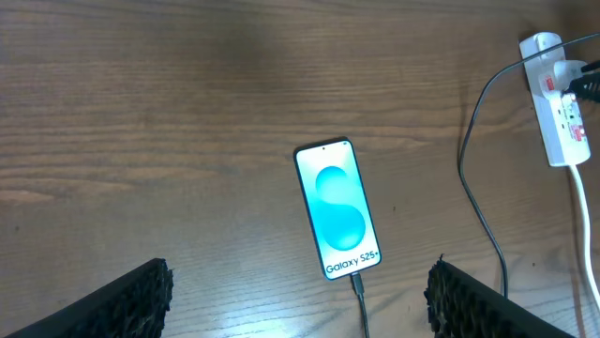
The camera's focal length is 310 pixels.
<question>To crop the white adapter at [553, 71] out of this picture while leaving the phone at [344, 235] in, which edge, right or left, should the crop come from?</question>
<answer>Right</answer>
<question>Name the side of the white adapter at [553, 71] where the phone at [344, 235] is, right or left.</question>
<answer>Left</answer>
